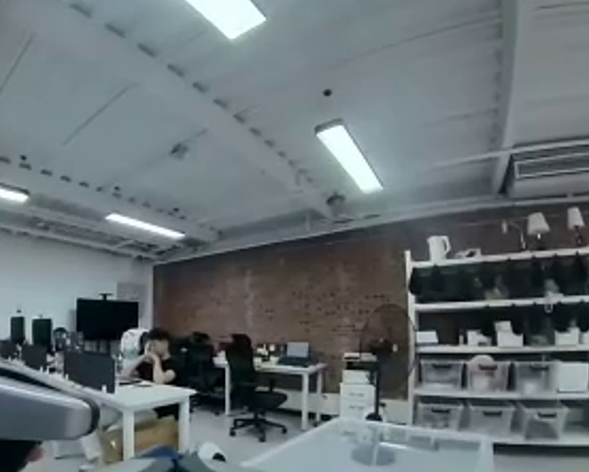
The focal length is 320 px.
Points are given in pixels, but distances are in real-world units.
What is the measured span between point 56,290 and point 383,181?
16.404ft

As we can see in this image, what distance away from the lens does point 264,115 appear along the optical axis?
266.0 cm

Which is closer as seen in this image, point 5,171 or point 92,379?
point 92,379

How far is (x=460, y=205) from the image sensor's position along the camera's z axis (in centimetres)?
399.1

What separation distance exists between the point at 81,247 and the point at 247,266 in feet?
9.431

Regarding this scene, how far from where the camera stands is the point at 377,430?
2.801ft

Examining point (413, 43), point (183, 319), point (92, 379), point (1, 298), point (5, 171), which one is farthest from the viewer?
point (183, 319)

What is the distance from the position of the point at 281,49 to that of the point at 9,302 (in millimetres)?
4760

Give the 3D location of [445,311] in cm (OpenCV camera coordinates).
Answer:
(174.4, 79.0, 363.4)

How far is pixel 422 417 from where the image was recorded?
3.039m

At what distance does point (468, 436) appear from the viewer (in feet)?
2.410

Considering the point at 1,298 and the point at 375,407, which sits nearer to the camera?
the point at 375,407

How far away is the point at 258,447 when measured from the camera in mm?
2852

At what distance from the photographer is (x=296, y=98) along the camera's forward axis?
2508mm

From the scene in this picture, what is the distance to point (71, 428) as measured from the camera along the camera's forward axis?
0.132 metres

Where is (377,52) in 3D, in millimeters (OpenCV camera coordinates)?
(588, -1203, 2108)

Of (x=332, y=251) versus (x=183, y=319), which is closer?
(x=332, y=251)

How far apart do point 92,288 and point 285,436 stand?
3.941m

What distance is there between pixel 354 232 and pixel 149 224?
2735 millimetres

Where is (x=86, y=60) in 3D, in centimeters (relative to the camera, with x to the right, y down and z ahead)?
(-123.1, -120.8, 169.4)

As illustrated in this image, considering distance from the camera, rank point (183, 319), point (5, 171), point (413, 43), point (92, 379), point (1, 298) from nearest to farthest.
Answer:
point (92, 379) → point (413, 43) → point (5, 171) → point (1, 298) → point (183, 319)

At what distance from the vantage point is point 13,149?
2.273 metres

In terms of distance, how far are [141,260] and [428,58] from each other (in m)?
5.427
